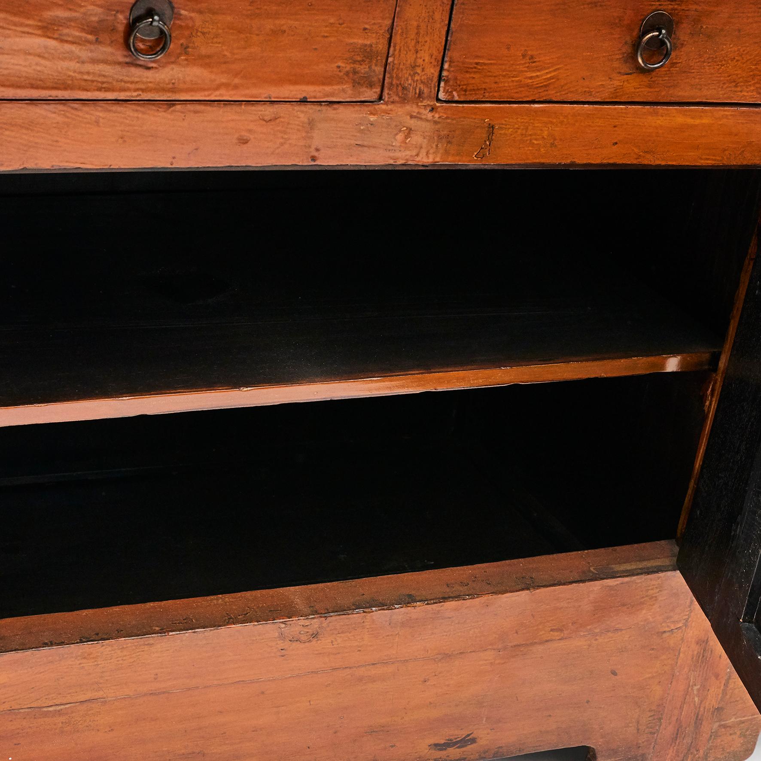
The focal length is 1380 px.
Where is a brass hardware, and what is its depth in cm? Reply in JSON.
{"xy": [655, 39], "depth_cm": 128.1}
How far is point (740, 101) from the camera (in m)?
1.342
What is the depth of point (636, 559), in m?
1.567
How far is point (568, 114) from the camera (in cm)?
129.8
